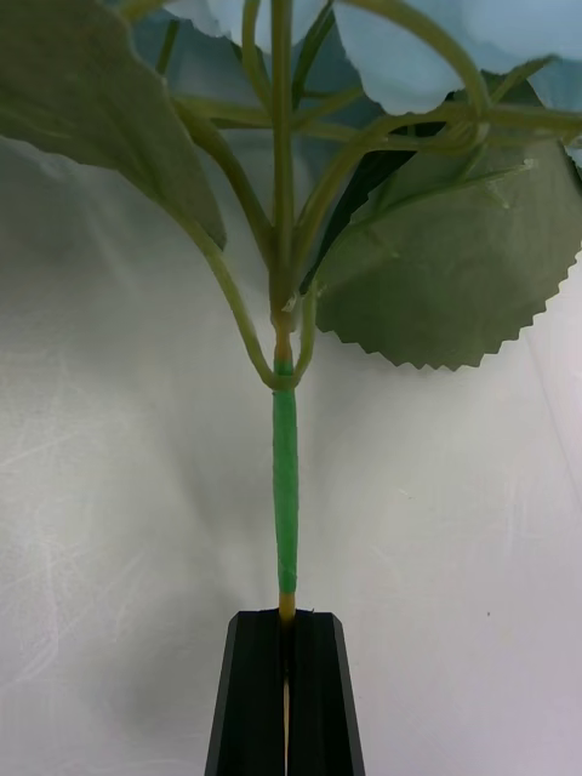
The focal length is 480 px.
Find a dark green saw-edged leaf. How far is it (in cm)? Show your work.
Position in the image: (427, 270)
Edge pixels: (439, 157), (459, 366)
Size in the image = sqrt((459 - 439)**2 + (366 - 157)**2) = 210 px
Real size ~ 5.5 cm
Depth = focal length * real size / size in the image = 480 * 5.5 / 210 = 12.6 cm
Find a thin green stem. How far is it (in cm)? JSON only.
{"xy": [163, 57], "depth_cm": 10.1}
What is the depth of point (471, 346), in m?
0.13
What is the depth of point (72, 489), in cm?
10.5
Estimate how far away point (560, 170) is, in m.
0.13
